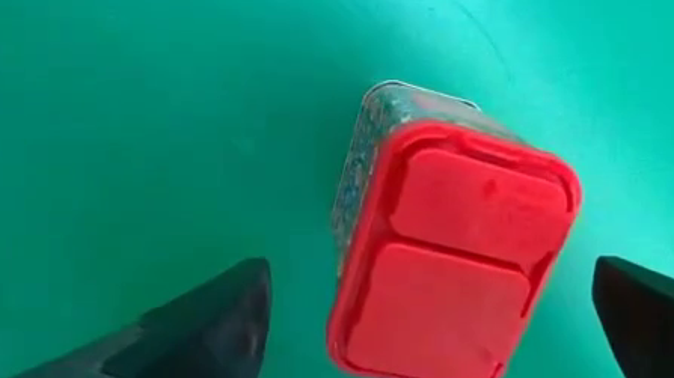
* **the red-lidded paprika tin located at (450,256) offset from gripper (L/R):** 0.1 inches right
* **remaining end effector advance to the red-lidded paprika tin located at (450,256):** 0.2 inches
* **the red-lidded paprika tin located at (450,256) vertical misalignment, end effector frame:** 0.1 inches up
